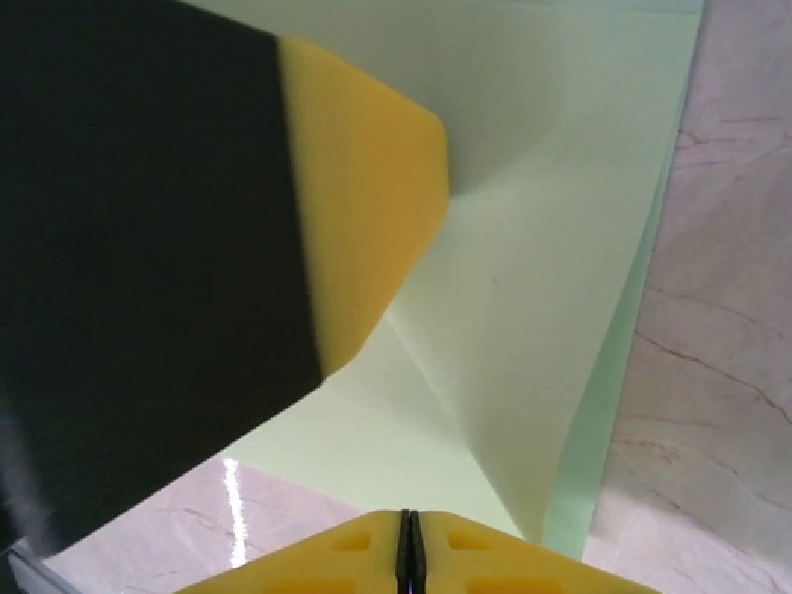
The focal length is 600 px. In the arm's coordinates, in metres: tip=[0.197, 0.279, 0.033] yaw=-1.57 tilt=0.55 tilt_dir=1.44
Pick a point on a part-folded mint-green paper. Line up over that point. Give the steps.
Part-folded mint-green paper: at (473, 411)
Spot straight below the gripper: (477, 456)
Error right in the image ≈ -0.001 m
Error up in the image ≈ 0.010 m
Image right, in the arm's axes = (cos(yaw), sin(yaw)) = (cos(-1.57), sin(-1.57)) = (0.001, -1.000)
Image up, in the arm's axes = (-sin(yaw), cos(yaw)) = (1.000, 0.001)
Move = error right × image right + error up × image up = -0.001 × (0.001, -1.000) + 0.010 × (1.000, 0.001) = (0.010, 0.001) m
Target = tip + move = (0.197, 0.279) + (0.010, 0.001) = (0.207, 0.280) m
Length of the move = √(0.010² + 0.001²) = 0.010 m
Lined up already (within 0.02 m)? 0.010 < 0.02, so yes
